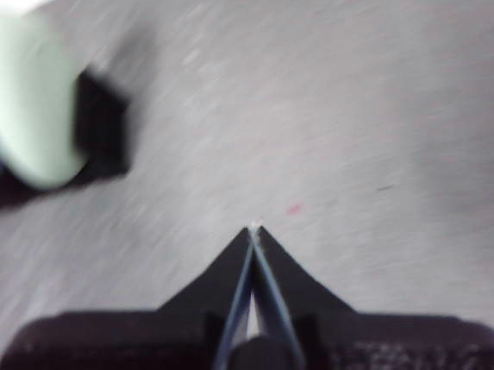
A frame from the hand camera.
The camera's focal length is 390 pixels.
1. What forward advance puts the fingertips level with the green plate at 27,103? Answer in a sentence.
Looking down the gripper's axis, the fingertips are behind the green plate at 27,103 by 0.237 metres.
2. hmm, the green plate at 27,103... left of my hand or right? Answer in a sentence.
From the hand's current position, the green plate at 27,103 is to the left.
